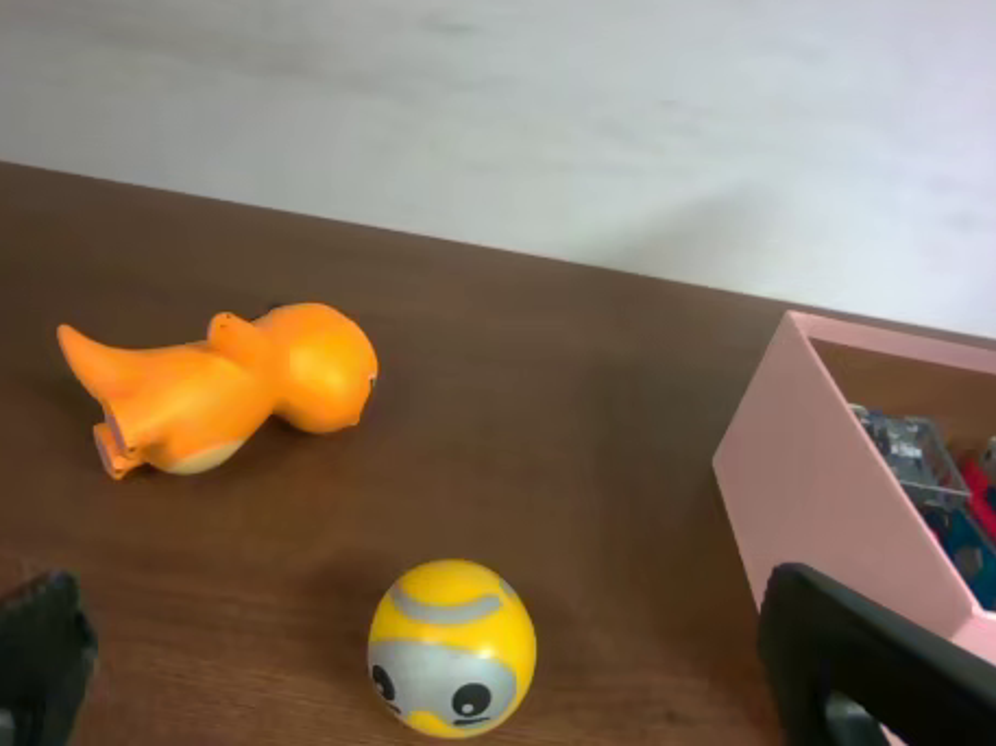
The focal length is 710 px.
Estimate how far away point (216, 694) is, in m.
0.248
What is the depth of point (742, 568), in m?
0.343
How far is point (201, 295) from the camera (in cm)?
48.1
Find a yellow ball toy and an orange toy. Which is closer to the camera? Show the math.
Yellow ball toy: pixel (452, 646), depth: about 22.5 cm
Orange toy: pixel (190, 395), depth: about 30.6 cm
Comparison: 22.5 < 30.6
Answer: yellow ball toy
